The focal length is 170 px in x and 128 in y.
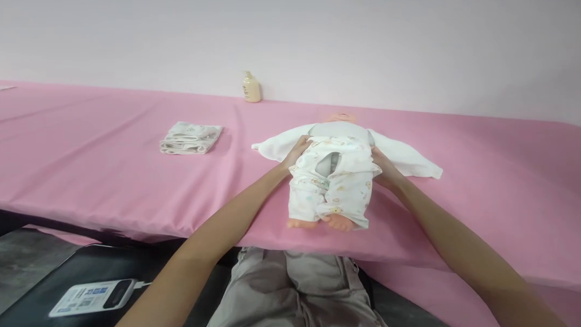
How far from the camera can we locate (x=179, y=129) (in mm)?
500

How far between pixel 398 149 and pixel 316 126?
0.232 meters

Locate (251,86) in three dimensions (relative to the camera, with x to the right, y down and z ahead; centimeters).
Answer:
(-18.6, -47.8, 77.3)

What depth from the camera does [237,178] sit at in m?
0.422

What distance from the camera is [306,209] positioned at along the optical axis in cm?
29.1

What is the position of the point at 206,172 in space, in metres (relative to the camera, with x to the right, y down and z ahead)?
(-0.209, 0.027, 0.442)

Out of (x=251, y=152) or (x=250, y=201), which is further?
(x=251, y=152)

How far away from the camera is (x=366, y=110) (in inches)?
28.82

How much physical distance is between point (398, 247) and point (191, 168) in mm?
492

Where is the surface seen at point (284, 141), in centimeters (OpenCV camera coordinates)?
(-1.5, -8.3, 47.3)

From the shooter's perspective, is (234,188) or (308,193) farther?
(234,188)

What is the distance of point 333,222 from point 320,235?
0.303 feet

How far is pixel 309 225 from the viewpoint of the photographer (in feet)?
0.947

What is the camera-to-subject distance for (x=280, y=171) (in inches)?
14.02

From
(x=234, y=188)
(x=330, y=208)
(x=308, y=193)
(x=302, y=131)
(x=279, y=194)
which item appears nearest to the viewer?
(x=330, y=208)

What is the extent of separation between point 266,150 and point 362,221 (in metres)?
0.329

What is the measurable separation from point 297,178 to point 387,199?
215 millimetres

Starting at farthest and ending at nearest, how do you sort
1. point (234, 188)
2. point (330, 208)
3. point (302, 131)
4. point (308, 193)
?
1. point (302, 131)
2. point (234, 188)
3. point (308, 193)
4. point (330, 208)

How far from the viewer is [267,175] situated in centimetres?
34.9

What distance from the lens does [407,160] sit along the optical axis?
0.399 m

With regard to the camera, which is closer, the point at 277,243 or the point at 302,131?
the point at 277,243

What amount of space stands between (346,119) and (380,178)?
0.839 feet

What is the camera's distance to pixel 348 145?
333 millimetres
